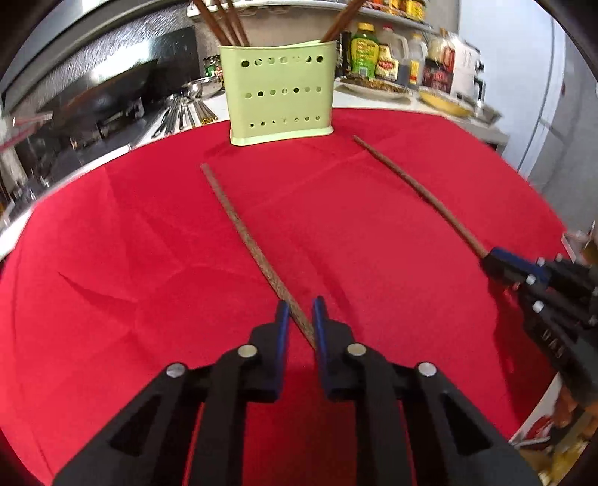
Quick check: how far is pixel (213, 290) from the holder at (279, 94), in inches? A rough figure will do. Tell me briefly. Answer: Somewhere around 9 inches.
Which is further into the scene, pixel (213, 290) or pixel (101, 243)? Answer in a sentence. Answer: That's pixel (101, 243).
Which is further off, pixel (394, 67) or the holder at (279, 94)? Answer in a sentence. Answer: Pixel (394, 67) is the farther one.
Depth check: which is nearer the camera, pixel (360, 295) or pixel (144, 231)? Tell me briefly. Answer: pixel (360, 295)
Judging from the image, how far is pixel (144, 231) from pixel (101, 243), in inches? A rough figure will do. Answer in a sentence. Answer: I get 2 inches.
